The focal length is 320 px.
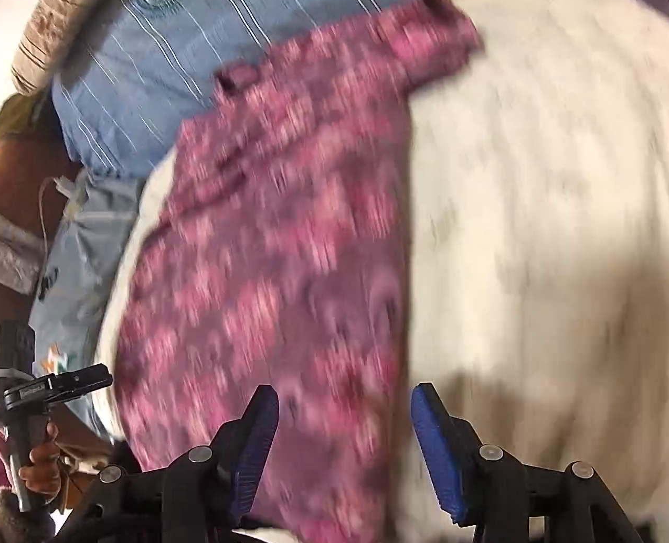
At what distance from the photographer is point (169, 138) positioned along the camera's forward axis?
558mm

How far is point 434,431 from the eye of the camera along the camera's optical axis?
86 mm

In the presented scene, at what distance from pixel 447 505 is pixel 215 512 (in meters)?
0.06

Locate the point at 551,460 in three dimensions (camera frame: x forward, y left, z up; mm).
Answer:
(118, -114, -95)

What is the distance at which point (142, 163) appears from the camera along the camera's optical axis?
60.7 centimetres

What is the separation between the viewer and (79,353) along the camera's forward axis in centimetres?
45.1

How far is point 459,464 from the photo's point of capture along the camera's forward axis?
0.222ft

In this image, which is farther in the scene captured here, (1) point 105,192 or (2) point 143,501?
(1) point 105,192

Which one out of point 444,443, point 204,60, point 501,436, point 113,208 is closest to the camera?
point 444,443

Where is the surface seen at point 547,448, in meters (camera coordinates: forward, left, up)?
(0.123, -0.112, -0.090)

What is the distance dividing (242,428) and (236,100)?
43.3 cm

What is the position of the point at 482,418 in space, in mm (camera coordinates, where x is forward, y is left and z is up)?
(152, -82, -80)

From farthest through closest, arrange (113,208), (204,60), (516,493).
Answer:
1. (113,208)
2. (204,60)
3. (516,493)

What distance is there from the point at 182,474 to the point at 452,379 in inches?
6.08

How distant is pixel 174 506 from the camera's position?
1.99 inches

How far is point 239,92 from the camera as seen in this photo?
1.289ft

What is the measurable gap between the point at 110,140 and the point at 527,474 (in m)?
0.83

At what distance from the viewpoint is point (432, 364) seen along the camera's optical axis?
0.18 meters

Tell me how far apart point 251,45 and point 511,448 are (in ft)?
1.84

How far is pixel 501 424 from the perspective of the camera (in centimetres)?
14.4

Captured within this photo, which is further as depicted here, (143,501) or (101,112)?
(101,112)

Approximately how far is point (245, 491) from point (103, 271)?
631 millimetres

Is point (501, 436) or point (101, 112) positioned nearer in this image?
point (501, 436)
